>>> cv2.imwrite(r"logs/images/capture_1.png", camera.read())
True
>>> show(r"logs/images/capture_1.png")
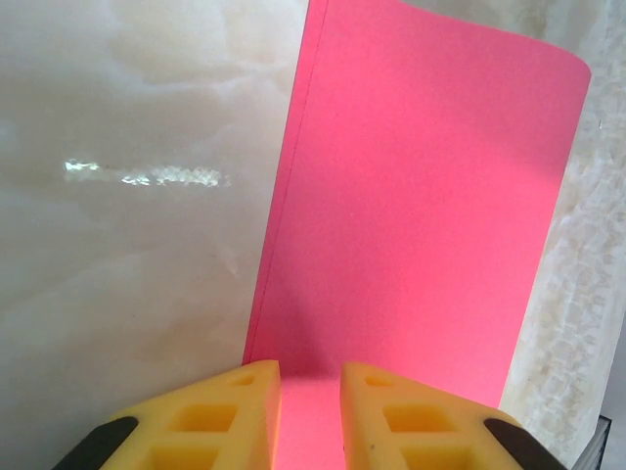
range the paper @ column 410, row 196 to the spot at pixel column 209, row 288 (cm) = 6.6
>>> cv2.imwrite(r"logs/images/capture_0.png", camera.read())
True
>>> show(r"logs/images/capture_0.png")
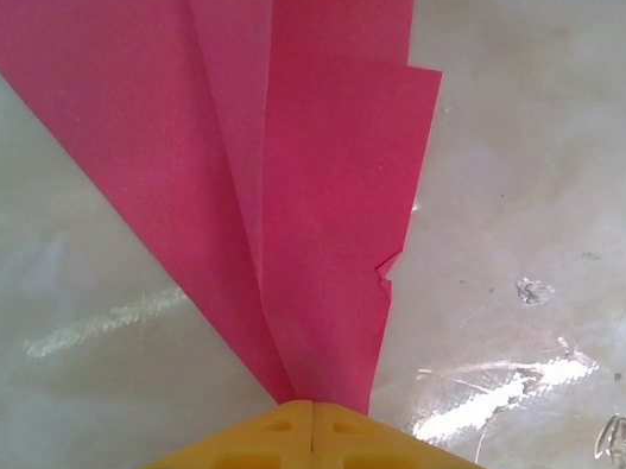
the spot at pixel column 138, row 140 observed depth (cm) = 10.1
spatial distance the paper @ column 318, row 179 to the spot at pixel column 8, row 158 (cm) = 6.7
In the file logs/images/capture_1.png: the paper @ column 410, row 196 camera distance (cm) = 11.4
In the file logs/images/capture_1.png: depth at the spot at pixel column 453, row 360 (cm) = 15.2
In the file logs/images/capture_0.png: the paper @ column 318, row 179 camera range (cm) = 10.2
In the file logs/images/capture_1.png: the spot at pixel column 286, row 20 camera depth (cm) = 7.8
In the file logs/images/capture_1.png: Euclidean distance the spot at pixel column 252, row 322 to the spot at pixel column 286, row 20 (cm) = 6.4
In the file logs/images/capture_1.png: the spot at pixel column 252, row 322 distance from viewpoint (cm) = 8.7
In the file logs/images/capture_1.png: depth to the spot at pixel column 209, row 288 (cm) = 7.8
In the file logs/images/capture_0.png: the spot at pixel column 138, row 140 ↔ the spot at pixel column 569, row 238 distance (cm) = 9.8
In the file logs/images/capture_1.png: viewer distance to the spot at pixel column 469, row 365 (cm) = 16.2
